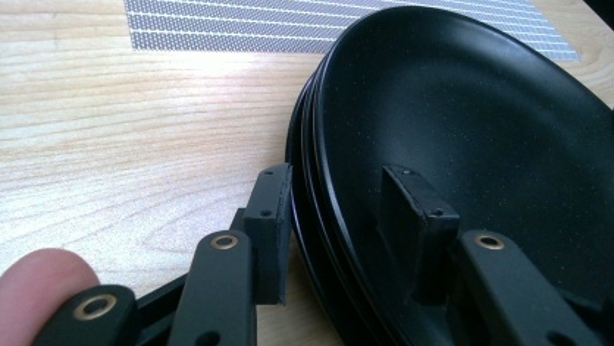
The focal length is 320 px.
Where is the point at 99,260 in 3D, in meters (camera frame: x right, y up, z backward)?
(-0.070, -0.029, -0.107)

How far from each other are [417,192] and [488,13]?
1.136 ft

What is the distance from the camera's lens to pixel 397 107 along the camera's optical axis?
160 mm

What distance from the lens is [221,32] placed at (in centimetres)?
17.8

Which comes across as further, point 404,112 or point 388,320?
point 404,112

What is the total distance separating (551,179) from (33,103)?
0.252m

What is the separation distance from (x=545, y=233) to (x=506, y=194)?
26 millimetres

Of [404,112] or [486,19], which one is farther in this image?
[486,19]

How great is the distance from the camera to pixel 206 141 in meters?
0.142

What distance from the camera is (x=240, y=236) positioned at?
0.070 m

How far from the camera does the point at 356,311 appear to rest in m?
0.081

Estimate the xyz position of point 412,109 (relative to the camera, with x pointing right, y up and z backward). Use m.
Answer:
(0.054, 0.033, -0.165)

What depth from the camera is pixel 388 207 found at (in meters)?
0.093

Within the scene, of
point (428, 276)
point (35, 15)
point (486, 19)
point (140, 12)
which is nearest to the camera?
point (428, 276)

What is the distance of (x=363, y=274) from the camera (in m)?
0.078

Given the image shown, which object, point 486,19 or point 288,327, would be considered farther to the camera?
point 486,19

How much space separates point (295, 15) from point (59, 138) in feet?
0.505

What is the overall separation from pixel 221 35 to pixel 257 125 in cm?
6.1

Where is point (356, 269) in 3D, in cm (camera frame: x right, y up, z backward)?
(1.2, -2.4, -7.8)

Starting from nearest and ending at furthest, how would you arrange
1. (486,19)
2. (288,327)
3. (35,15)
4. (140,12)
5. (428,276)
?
(428,276) → (288,327) → (35,15) → (140,12) → (486,19)

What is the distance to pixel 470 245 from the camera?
2.54 inches

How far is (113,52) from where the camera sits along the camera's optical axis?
0.148m

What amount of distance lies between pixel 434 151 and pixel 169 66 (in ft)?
0.451
